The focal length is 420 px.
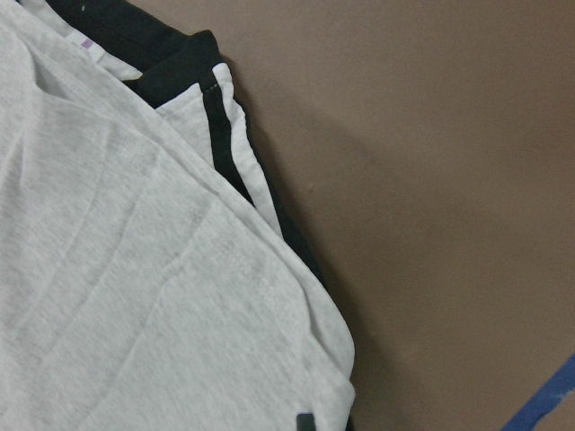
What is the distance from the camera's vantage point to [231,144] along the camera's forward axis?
21.6 centimetres

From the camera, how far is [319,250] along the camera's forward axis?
209 millimetres

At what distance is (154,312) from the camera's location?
0.224 metres

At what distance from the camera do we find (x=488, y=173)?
19.0 centimetres

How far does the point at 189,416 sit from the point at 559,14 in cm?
25.7

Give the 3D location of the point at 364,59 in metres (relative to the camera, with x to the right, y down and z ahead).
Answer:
(0.037, -0.075, 0.202)

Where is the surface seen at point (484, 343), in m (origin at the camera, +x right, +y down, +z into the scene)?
(0.091, 0.060, 0.192)

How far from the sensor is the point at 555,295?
0.185 m

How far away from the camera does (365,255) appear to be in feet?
0.669

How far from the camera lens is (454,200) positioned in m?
0.194

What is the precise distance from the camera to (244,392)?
0.668ft

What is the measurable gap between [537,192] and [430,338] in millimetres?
82

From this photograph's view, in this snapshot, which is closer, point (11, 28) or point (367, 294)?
point (367, 294)

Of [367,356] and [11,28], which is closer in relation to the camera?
[367,356]

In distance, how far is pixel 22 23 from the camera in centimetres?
24.2

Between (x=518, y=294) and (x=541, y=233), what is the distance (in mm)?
29

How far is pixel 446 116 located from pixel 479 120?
14 mm

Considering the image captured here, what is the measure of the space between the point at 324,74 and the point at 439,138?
64 mm

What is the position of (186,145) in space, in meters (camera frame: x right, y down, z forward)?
(-0.056, -0.038, 0.229)

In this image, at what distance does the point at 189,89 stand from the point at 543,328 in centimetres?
20.8
